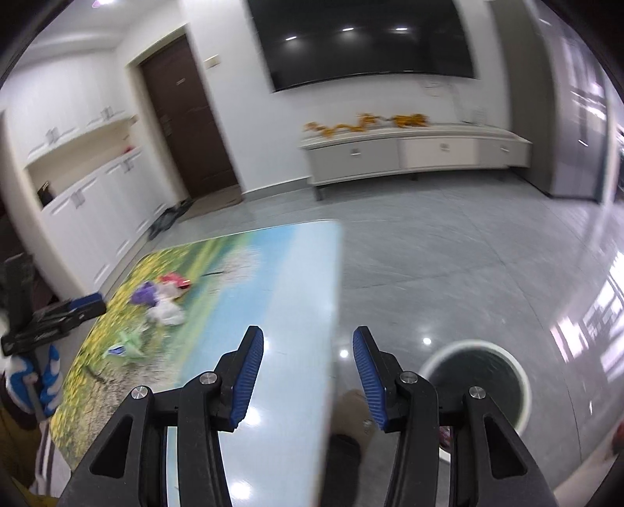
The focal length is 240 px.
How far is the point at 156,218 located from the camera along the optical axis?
216.4 cm

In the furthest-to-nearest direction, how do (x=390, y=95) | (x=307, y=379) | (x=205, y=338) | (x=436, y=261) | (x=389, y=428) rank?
(x=390, y=95), (x=436, y=261), (x=205, y=338), (x=307, y=379), (x=389, y=428)

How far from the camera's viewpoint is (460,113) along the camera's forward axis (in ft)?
4.217

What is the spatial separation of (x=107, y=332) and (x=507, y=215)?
1.838 metres

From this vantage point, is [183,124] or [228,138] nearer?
[228,138]

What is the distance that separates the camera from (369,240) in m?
1.159

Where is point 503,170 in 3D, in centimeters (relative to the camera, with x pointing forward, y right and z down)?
(141.1, 167.6, -87.6)

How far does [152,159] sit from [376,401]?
2857 millimetres

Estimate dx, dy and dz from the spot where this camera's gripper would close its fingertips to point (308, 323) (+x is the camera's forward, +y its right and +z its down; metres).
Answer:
(0.162, -0.001, 0.027)

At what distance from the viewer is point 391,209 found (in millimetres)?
1332

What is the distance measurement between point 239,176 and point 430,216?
148.8cm

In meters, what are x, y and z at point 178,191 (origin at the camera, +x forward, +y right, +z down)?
(2.341, -1.480, -0.915)

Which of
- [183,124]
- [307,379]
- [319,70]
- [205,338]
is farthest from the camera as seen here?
[183,124]

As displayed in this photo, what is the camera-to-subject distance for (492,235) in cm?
96.3

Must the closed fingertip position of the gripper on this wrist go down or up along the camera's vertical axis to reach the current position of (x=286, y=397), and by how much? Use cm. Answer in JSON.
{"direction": "down", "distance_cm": 9.4}

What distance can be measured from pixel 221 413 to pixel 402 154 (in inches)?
65.18

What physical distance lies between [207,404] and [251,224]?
5.324 feet

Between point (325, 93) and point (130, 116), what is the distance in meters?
2.069

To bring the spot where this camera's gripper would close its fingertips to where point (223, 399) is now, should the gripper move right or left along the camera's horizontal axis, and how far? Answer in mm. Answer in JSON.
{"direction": "left", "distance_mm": 29}

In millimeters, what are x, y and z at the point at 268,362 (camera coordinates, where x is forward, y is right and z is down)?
(263, -46, 105)

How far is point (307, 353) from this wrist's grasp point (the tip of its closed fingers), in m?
0.142

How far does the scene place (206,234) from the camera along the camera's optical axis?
1.699 m

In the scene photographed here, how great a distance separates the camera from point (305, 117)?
1471 mm

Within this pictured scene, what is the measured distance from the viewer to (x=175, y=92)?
1.694 meters

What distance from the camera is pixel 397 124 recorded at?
1.349m

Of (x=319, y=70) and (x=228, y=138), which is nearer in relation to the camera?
(x=319, y=70)

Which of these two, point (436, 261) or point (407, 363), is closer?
point (407, 363)
